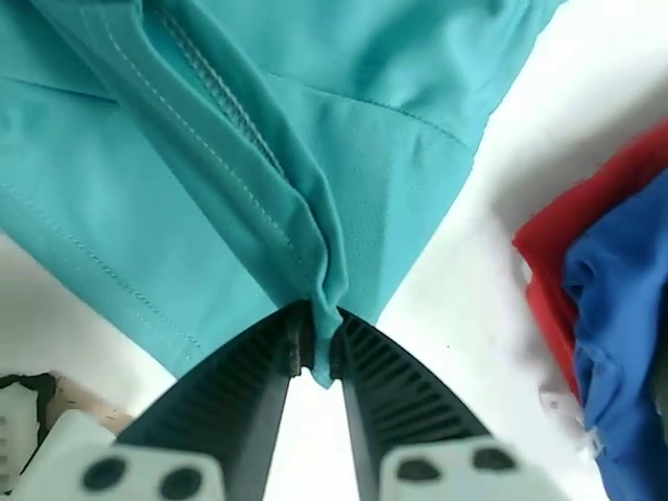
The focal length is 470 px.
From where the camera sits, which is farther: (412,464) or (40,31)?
(40,31)

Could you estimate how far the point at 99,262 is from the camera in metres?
0.17

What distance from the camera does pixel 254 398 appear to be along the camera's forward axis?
9.5 centimetres

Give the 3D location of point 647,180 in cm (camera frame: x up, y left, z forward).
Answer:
(2.4, -12.0, 17.8)

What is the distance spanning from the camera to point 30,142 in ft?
0.52

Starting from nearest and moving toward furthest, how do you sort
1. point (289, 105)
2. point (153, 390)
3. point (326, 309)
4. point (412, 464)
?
point (412, 464) → point (326, 309) → point (289, 105) → point (153, 390)

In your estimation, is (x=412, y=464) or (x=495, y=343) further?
(x=495, y=343)

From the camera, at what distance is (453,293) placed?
208 mm

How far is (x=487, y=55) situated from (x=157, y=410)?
153 millimetres

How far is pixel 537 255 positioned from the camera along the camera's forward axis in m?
0.19

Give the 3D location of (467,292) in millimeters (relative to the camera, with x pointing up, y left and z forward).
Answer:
(-22, -61, 208)

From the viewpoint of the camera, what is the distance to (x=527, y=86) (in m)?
0.19

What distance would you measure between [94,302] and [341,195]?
0.10 m

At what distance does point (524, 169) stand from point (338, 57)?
91 mm

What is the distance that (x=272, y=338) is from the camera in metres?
0.12

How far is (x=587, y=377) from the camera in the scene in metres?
0.18

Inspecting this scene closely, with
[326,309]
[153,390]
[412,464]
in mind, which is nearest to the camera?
[412,464]

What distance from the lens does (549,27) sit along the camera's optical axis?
7.18 inches

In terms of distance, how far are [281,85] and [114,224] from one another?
0.08m

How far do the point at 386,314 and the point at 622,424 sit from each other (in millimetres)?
96

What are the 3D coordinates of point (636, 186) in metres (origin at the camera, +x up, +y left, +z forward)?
(0.022, -0.116, 0.180)

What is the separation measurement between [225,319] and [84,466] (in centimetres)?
11.1

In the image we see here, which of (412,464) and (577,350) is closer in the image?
(412,464)
